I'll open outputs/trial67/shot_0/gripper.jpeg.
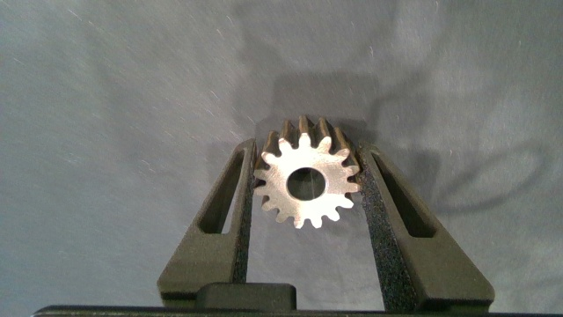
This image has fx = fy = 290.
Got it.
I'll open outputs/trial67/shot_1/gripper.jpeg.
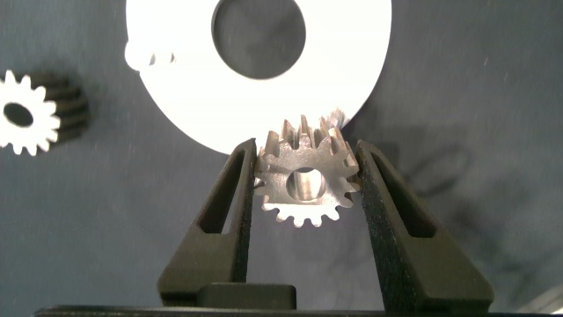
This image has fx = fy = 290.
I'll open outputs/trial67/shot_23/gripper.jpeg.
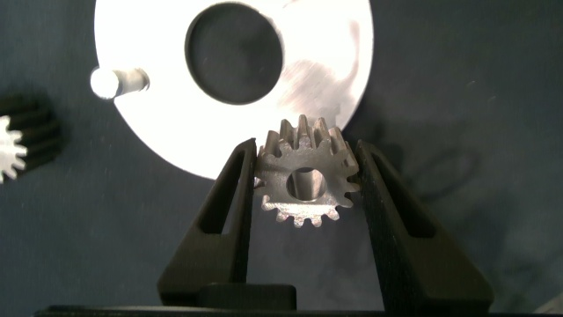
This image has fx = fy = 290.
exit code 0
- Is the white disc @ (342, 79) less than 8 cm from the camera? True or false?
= False
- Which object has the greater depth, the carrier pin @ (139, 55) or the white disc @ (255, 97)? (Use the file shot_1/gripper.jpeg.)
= white disc
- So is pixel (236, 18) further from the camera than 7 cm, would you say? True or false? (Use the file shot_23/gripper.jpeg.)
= True
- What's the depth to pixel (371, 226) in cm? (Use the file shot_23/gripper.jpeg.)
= 9.8
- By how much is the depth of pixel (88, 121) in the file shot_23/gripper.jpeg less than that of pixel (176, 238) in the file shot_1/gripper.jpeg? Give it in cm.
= 4.0
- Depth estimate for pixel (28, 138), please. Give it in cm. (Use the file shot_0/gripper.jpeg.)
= 13.5
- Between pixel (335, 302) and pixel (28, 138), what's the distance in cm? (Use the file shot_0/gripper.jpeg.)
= 18.6
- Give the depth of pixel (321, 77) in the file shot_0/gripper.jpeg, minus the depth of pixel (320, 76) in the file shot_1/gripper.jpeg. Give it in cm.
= -4.0
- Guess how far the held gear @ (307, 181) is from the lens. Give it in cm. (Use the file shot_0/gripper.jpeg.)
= 12.7
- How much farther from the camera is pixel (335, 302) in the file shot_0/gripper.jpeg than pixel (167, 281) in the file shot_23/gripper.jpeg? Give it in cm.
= 10.8
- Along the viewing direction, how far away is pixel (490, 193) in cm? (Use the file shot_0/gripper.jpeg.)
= 13.7
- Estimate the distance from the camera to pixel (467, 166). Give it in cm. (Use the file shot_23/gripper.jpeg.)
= 17.0
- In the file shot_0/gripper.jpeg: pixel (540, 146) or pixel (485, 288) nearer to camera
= pixel (485, 288)
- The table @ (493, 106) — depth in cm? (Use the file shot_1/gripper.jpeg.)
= 16.7
